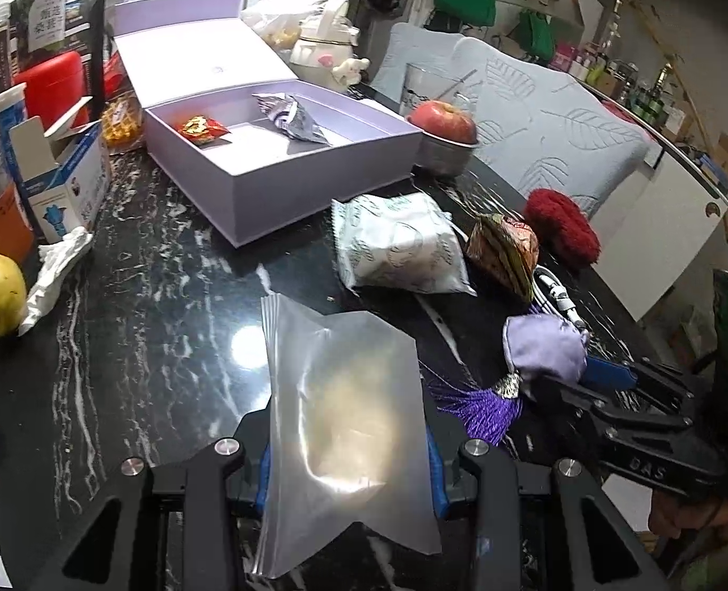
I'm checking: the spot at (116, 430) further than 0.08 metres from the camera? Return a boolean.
True
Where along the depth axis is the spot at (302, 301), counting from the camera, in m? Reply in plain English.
Looks like 0.20 metres.
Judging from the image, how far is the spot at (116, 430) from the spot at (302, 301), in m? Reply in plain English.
Looks like 0.14 metres.
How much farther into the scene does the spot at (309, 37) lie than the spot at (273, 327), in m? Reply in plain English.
0.25 metres farther.
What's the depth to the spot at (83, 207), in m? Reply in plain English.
It's roughly 0.18 metres from the lens.
